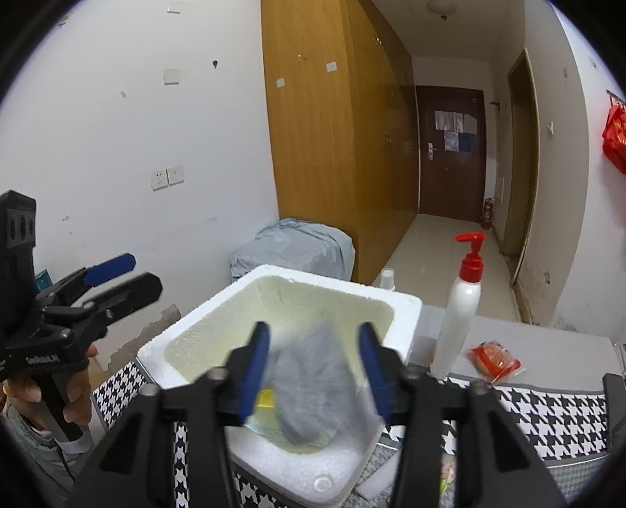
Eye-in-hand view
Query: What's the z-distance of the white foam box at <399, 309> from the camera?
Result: It's roughly 18.2 cm from the lens.
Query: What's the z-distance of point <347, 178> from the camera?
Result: It's roughly 128.3 cm from the lens.
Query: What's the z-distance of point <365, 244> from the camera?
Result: It's roughly 156.1 cm from the lens.
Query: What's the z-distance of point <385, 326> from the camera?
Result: It's roughly 19.0 cm from the lens.
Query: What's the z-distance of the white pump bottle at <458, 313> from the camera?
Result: It's roughly 22.8 cm from the lens.
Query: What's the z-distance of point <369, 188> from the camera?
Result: It's roughly 146.9 cm from the lens.
